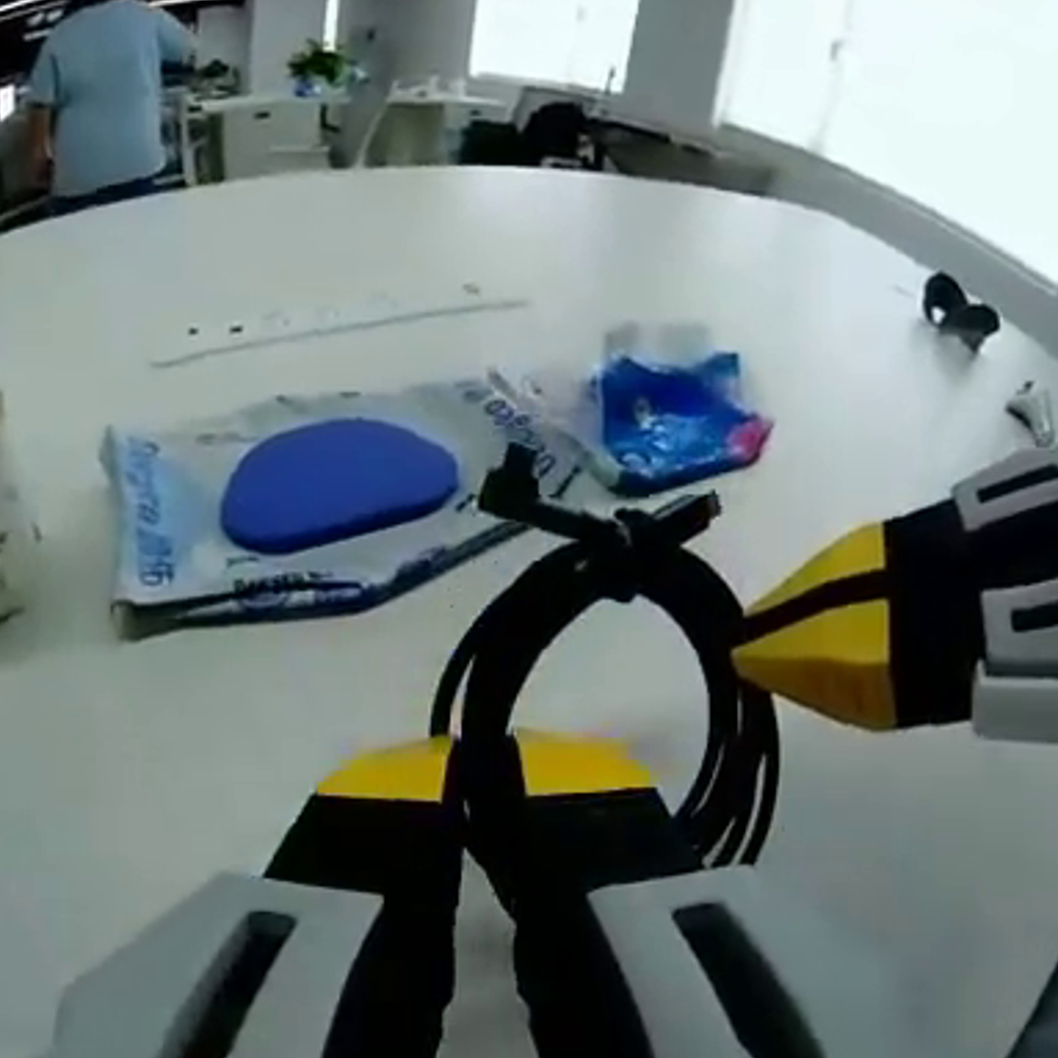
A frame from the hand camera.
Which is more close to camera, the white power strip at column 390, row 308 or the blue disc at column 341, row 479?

blue disc

